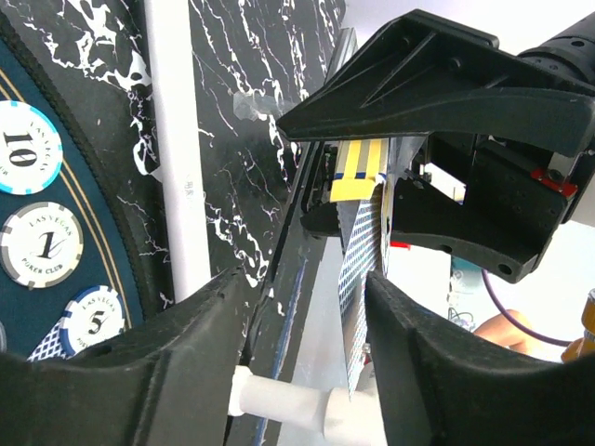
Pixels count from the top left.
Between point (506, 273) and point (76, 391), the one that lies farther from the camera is point (506, 273).
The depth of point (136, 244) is 248mm.
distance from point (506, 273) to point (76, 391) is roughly 212mm
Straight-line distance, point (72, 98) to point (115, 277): 99mm.
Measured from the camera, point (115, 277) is 234mm away.
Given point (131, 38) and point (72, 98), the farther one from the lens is point (131, 38).
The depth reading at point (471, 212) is 221mm.
